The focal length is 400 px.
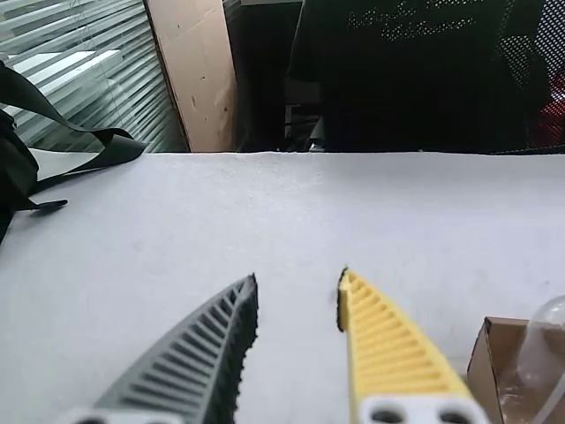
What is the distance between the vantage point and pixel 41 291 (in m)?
0.33

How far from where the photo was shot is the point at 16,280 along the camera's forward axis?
1.106ft

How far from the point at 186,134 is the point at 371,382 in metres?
0.99

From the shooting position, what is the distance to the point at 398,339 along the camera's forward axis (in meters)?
0.09

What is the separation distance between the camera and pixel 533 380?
172 millimetres

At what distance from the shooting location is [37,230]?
0.39 metres

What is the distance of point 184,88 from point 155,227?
0.69 m

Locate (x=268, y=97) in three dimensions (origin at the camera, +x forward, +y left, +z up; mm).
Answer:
(1616, 57, 464)

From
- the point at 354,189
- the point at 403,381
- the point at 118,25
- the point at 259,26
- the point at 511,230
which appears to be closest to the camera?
the point at 403,381

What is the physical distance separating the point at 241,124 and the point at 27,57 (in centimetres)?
80.8

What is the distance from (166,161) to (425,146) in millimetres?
354

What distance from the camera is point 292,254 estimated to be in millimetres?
331

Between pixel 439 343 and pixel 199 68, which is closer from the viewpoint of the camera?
pixel 439 343

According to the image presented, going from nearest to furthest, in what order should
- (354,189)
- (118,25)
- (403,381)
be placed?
1. (403,381)
2. (354,189)
3. (118,25)

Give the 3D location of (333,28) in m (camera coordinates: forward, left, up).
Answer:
(0.496, -0.062, 0.227)

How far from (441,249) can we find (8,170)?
1.388 feet

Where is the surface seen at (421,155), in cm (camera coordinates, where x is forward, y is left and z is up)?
(43.8, -15.2, 6.3)

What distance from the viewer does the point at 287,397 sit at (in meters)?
0.24

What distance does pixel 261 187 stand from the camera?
0.42m

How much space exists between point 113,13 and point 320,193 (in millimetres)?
614

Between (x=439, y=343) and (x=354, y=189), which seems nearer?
(x=439, y=343)

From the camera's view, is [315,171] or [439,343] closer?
[439,343]

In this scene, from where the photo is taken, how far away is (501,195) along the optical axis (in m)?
0.37
